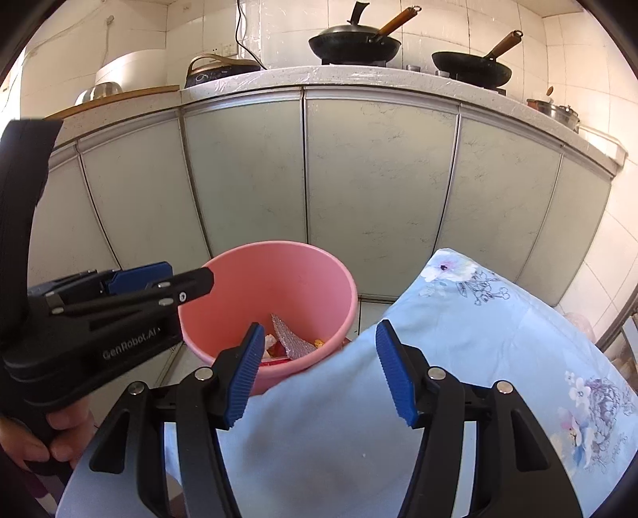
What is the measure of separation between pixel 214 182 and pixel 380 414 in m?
0.747

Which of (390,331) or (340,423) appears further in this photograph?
(340,423)

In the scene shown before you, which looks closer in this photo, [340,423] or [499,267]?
[340,423]

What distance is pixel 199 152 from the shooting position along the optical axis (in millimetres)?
633

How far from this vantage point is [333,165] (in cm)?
61.5

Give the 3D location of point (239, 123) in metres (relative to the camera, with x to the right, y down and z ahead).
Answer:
(-0.219, -0.383, 0.571)

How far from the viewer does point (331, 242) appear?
76.5cm

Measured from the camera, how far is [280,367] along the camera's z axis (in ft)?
0.679

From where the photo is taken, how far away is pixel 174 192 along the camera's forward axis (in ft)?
2.058

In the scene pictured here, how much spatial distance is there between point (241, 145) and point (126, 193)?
13.45 inches

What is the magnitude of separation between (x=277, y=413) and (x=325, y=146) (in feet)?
1.950

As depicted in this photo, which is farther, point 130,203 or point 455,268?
point 130,203

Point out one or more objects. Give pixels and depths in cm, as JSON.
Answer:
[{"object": "counter", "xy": [359, 80], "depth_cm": 45.4}, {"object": "light blue floral cloth", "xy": [479, 339], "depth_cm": 23.4}]

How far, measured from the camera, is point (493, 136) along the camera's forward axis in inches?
18.38

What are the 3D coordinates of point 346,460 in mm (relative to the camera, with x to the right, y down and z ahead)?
(21, 159, 149)

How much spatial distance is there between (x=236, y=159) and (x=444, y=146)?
57.4 cm

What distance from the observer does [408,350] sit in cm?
9.2

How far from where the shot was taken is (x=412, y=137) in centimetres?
53.0
